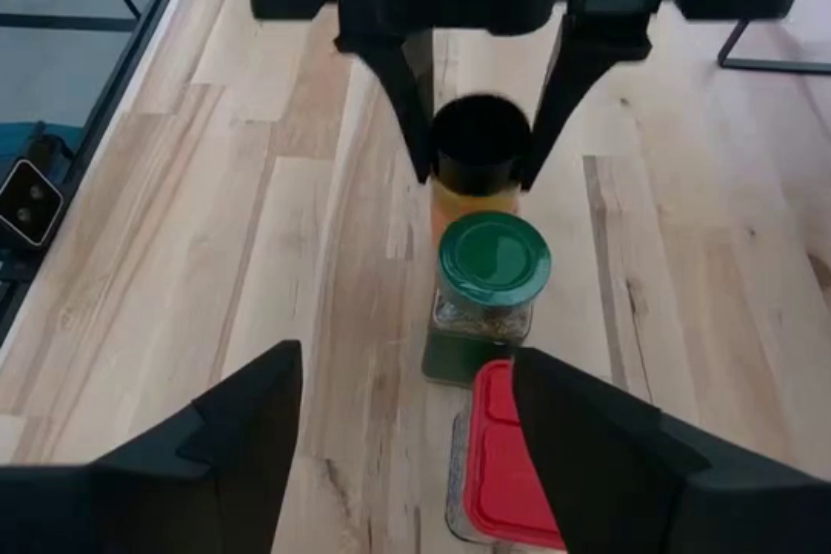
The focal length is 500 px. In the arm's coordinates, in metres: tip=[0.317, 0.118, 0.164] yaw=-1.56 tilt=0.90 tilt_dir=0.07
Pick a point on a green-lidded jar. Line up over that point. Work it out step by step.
Green-lidded jar: pixel (493, 260)
Where the gripper would land: (407, 489)
Offset right in the picture ≈ 0.036 m
Offset up in the picture ≈ 0.069 m
Picture right, in the arm's axes = (cos(yaw), sin(yaw)) = (cos(-1.56), sin(-1.56)) = (0.011, -1.000)
Picture up, in the arm's axes = (-sin(yaw), cos(yaw)) = (1.000, 0.011)
Move = offset right · picture right + offset up · picture up = 0.036 · (0.011, -1.000) + 0.069 · (1.000, 0.011) = (0.069, -0.035) m
Target = tip + move = (0.317, 0.118) + (0.069, -0.035) = (0.386, 0.083) m
Distance to move = √(0.069² + (-0.035)²) = 0.077 m
Already lined up (within 0.02 m)? 0.077 ≥ 0.02, so no
